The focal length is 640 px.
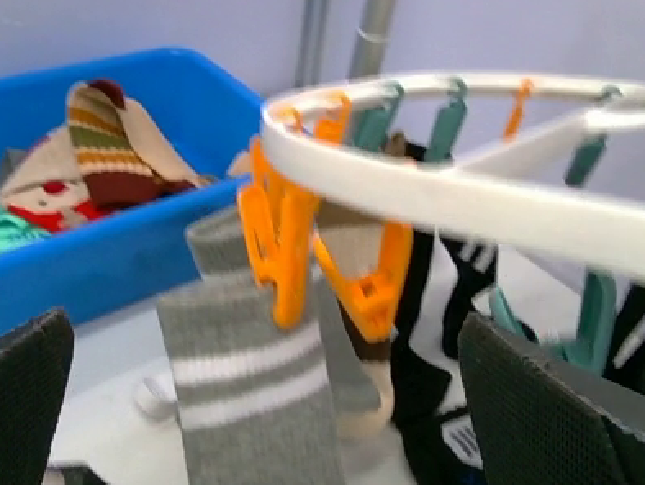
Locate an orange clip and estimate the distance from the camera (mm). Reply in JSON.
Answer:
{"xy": [282, 238], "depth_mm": 250}

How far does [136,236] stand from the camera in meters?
0.534

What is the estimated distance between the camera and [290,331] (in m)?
0.266

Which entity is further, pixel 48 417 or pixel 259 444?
pixel 259 444

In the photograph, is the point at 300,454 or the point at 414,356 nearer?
the point at 300,454

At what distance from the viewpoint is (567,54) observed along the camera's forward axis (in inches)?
26.32

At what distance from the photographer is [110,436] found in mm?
493

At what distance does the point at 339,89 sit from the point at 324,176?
0.559 ft

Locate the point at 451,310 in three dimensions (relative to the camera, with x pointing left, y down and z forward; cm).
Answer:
(-11.4, 6.1, 58.1)

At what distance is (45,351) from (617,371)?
0.501 metres

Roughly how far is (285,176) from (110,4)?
24.65 inches

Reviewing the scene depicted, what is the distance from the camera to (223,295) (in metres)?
0.257

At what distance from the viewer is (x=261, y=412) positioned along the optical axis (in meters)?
0.263

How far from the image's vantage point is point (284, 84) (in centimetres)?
98.9

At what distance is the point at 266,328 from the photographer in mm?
261

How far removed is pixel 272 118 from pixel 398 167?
3.73 inches

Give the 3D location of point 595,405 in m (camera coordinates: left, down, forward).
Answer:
(-0.039, 0.023, 0.093)

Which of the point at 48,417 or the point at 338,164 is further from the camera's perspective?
the point at 338,164
